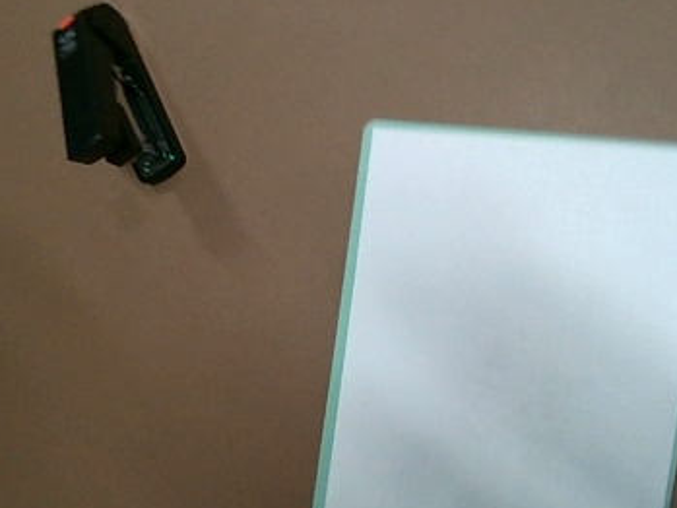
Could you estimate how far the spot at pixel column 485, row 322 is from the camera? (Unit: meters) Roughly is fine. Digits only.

0.47

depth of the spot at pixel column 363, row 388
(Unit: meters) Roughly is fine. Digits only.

0.50

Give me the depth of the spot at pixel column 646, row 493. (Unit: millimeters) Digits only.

435

